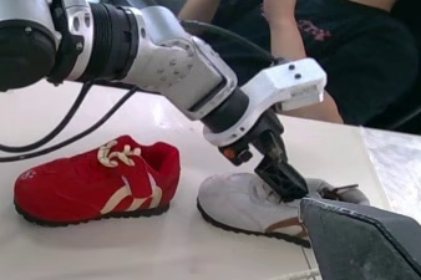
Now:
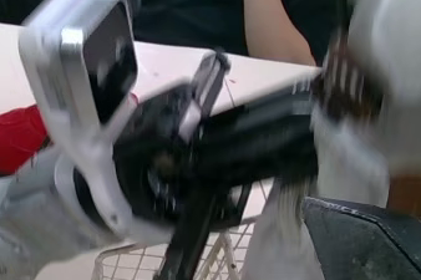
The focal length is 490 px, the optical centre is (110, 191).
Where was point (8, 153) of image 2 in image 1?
[53, 201]
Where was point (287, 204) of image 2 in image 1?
hidden
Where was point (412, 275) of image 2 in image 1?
on the gripper
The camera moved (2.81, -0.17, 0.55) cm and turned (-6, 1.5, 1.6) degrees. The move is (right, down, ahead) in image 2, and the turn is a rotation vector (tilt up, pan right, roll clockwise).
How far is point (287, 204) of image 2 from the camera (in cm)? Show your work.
Match in image 1: hidden, so can't triangulate
Depth ~ 18.5 cm
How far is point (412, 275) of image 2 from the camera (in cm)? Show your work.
Match in image 1: it moves with the camera, so can't triangulate
Depth ~ 6.8 cm
